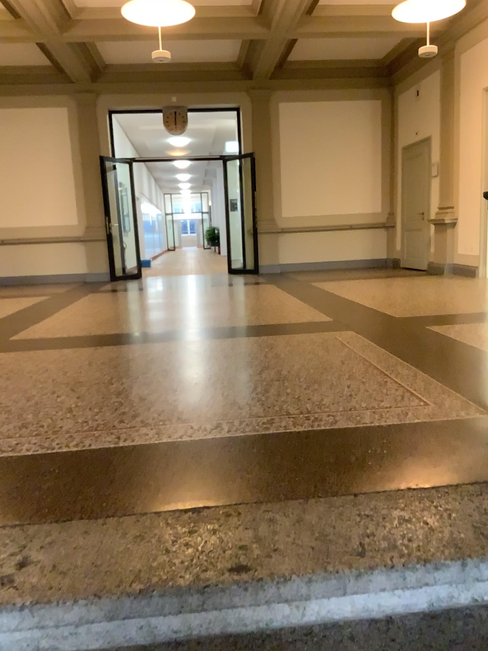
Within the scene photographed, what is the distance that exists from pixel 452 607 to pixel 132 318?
392 centimetres

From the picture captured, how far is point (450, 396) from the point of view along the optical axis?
2.50 m

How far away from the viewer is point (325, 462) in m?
1.85

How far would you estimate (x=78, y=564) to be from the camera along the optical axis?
1.34 metres

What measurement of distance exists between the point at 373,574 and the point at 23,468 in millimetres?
1247

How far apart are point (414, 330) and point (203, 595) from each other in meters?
3.05

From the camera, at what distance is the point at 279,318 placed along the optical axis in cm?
466

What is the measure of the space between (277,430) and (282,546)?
0.80 meters

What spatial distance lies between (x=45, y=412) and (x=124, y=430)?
0.52 meters

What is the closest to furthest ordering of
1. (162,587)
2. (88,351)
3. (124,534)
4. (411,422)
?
(162,587) → (124,534) → (411,422) → (88,351)

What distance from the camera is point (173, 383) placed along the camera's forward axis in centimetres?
288

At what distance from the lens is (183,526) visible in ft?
4.88

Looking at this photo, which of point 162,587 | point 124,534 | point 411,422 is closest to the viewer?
point 162,587

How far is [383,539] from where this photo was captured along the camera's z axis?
140 cm

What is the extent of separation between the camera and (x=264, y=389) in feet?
8.98

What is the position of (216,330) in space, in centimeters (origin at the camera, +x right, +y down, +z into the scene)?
(-21, 10, 427)

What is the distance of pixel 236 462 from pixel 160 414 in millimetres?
622

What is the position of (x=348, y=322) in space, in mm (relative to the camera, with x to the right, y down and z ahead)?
(838, 37, 4328)

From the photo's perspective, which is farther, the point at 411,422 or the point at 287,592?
the point at 411,422

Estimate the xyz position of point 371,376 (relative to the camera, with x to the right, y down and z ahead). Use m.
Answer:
(0.68, 0.31, 2.90)

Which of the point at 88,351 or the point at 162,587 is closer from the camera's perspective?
the point at 162,587

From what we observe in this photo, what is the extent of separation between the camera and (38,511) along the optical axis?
5.26 ft

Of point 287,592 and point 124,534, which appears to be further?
point 124,534
